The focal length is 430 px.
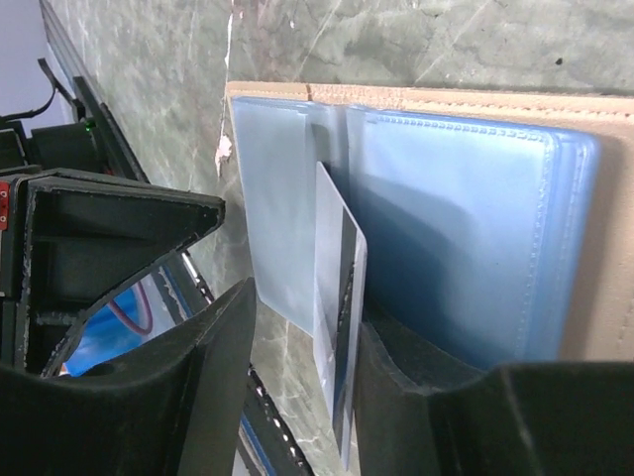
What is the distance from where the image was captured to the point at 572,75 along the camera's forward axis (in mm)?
79

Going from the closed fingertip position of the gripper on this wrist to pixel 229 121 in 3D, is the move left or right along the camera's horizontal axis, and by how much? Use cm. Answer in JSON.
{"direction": "left", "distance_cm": 3.6}

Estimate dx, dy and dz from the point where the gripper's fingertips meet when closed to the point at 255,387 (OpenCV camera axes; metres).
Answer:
(-0.035, 0.081, 0.136)

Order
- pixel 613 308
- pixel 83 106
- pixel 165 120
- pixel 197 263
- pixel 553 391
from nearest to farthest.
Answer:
pixel 553 391 → pixel 613 308 → pixel 165 120 → pixel 197 263 → pixel 83 106

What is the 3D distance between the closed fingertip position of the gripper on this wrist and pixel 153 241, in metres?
0.092

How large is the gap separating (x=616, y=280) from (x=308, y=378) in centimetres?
15.7

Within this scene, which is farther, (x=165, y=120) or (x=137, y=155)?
(x=137, y=155)

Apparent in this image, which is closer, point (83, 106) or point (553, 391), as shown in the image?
point (553, 391)

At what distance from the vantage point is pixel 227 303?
0.385 feet

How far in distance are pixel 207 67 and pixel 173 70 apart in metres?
0.051

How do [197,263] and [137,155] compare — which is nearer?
[197,263]

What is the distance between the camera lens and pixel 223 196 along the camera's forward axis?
0.236 metres

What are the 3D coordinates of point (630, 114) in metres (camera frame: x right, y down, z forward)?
(0.053, -0.021, 0.072)

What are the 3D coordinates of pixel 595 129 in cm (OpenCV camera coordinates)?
(5.0, -1.9, 7.6)

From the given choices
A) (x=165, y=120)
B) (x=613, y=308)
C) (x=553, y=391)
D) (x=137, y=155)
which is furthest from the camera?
(x=137, y=155)

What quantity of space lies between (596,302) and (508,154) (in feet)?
0.113

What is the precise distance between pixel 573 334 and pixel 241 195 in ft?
0.535

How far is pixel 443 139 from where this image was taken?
3.78 inches

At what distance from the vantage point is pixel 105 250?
199 mm

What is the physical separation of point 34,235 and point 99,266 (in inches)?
1.19

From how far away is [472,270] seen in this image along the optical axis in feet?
0.323

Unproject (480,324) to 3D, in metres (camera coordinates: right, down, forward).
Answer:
(0.038, 0.020, 0.100)

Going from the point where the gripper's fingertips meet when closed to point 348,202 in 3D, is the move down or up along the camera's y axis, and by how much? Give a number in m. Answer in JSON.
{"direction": "up", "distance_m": 0.029}

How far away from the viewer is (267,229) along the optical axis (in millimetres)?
179

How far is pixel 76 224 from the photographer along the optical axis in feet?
0.634

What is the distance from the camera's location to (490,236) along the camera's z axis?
9.2 cm

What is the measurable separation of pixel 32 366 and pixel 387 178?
18.3cm
